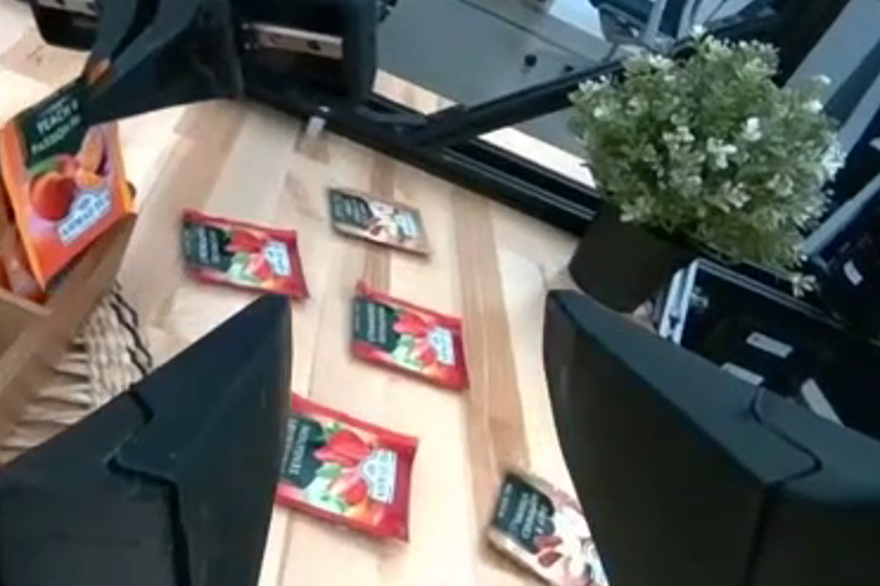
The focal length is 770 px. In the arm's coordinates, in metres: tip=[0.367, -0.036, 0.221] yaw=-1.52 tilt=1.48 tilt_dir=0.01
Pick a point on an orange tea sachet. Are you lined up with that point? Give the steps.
Orange tea sachet: pixel (55, 150)
Spot straight below the gripper: below the image
Error right in the image ≈ -0.099 m
Error up in the image ≈ 0.202 m
Image right, in the arm's axes = (cos(yaw), sin(yaw)) = (cos(-1.52), sin(-1.52)) = (0.051, -0.999)
Image up, in the arm's axes = (-sin(yaw), cos(yaw)) = (0.999, 0.051)
Move = error right × image right + error up × image up = -0.099 × (0.051, -0.999) + 0.202 × (0.999, 0.051) = (0.197, 0.109) m
Target = tip + move = (0.367, -0.036) + (0.197, 0.109) = (0.564, 0.073) m
Length of the move = √(0.197² + 0.109²) = 0.225 m
Lined up (within 0.02 m)? 0.225 ≥ 0.02, so no
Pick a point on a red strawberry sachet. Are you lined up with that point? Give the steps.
Red strawberry sachet: pixel (345, 466)
Spot straight below the gripper: below the image
Error right in the image ≈ 0.072 m
Error up in the image ≈ 0.184 m
Image right, in the arm's axes = (cos(yaw), sin(yaw)) = (cos(-1.52), sin(-1.52)) = (0.051, -0.999)
Image up, in the arm's axes = (-sin(yaw), cos(yaw)) = (0.999, 0.051)
Move = error right × image right + error up × image up = 0.072 × (0.051, -0.999) + 0.184 × (0.999, 0.051) = (0.187, -0.063) m
Target = tip + move = (0.367, -0.036) + (0.187, -0.063) = (0.554, -0.099) m
Length of the move = √(0.187² + (-0.063)²) = 0.197 m
Lined up (within 0.02 m)? 0.197 ≥ 0.02, so no
